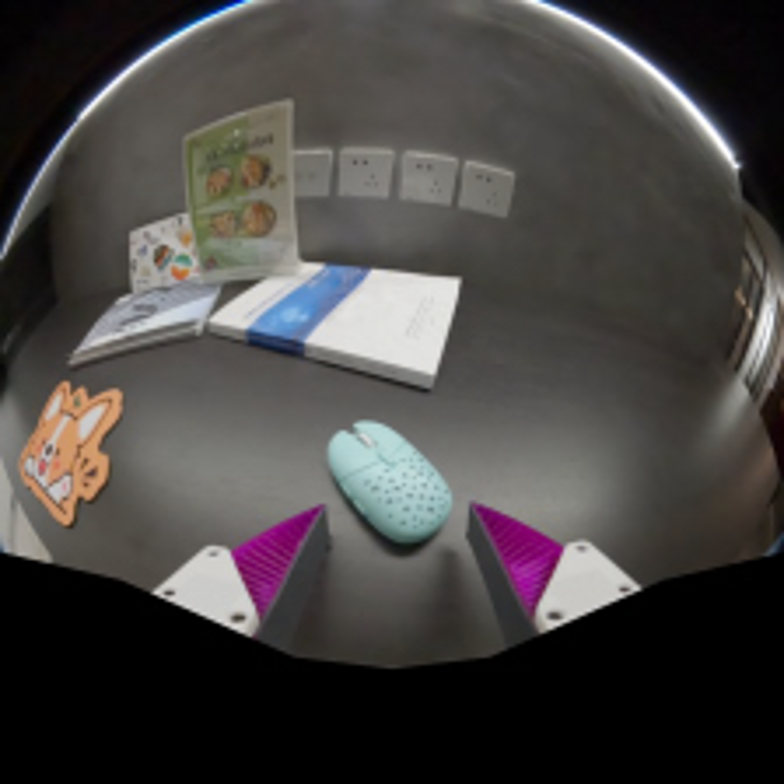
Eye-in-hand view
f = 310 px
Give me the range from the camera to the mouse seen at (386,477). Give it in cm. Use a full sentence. The mouse seen at (386,477) lies at roughly 19.7 cm from the camera.
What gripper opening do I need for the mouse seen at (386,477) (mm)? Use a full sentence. The width across the mouse seen at (386,477) works out to 59 mm.
